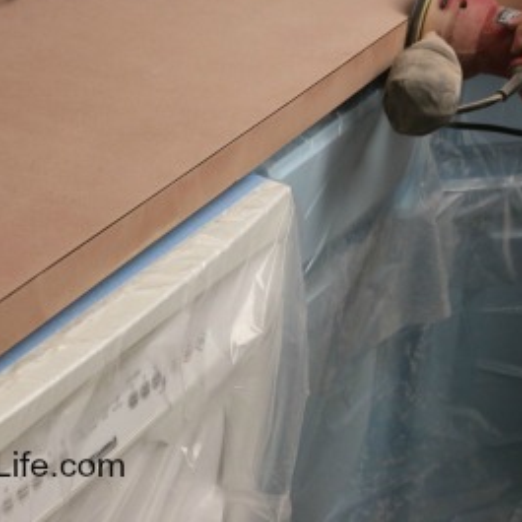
How far is the hand sander near (456,54) from me, looking through this camera (metres)?
=> 2.6 metres
